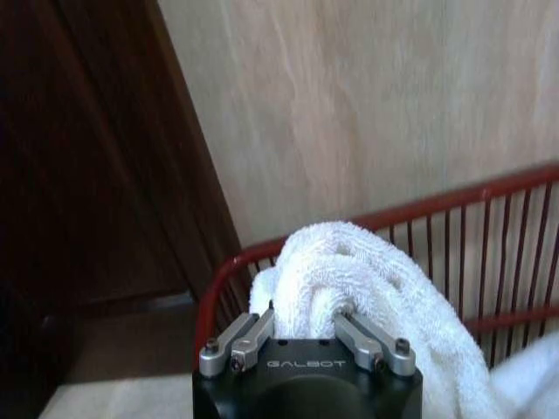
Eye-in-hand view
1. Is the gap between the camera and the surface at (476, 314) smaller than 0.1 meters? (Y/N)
N.
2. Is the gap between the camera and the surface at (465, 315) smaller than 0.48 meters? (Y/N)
Y.
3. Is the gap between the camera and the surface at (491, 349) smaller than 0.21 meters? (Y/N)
N.
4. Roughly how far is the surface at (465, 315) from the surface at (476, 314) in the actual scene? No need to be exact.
About 1 centimeter.
